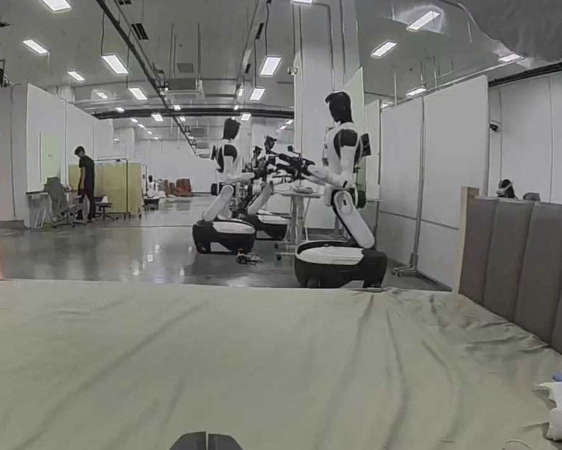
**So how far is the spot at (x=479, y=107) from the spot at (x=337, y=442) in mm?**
2932

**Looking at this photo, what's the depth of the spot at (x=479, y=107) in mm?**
2575

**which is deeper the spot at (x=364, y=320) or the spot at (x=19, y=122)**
spot at (x=19, y=122)

